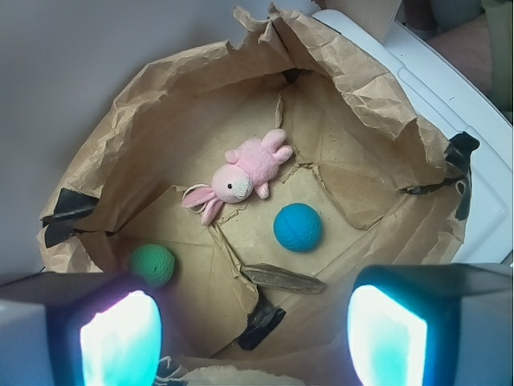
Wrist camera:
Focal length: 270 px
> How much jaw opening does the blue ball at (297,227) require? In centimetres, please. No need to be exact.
4 centimetres
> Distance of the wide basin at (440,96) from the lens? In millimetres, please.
235 millimetres
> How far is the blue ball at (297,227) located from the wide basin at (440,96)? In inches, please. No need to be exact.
7 inches
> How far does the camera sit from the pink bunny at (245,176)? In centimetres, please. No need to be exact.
22 centimetres
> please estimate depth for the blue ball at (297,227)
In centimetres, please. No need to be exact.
21 centimetres
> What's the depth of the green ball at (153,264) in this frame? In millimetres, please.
233 millimetres
